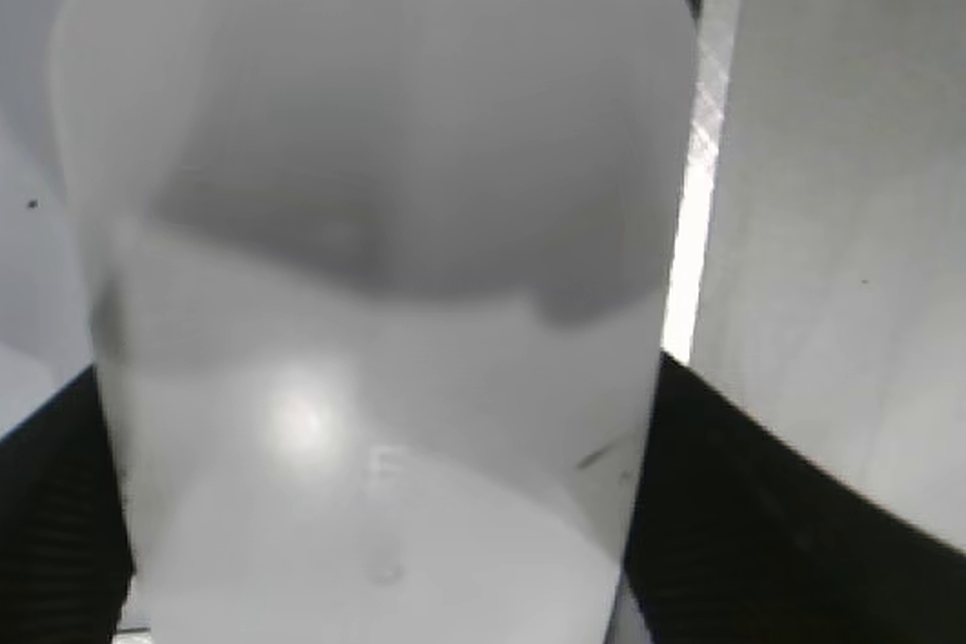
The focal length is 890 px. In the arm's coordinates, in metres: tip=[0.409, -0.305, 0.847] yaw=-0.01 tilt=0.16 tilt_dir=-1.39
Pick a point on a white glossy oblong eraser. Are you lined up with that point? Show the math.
White glossy oblong eraser: at (373, 306)
Going straight down, the gripper lands at: (379, 405)
Offset right in the image: about -0.001 m
Offset up in the image: about 0.029 m
Image right, in the arm's axes = (cos(yaw), sin(yaw)) = (cos(-0.01), sin(-0.01)) = (1.000, -0.010)
Image up, in the arm's axes = (-sin(yaw), cos(yaw)) = (0.010, 1.000)
Move = offset right * image right + offset up * image up = -0.001 * (1.000, -0.010) + 0.029 * (0.010, 1.000) = (-0.001, 0.029) m
Goal = tip + move = (0.409, -0.305) + (-0.001, 0.029) = (0.408, -0.276) m
Length of the move = sqrt((-0.001)^2 + 0.029^2) = 0.029 m
Lined up (within 0.02 m)? 0.029 >= 0.02, so no
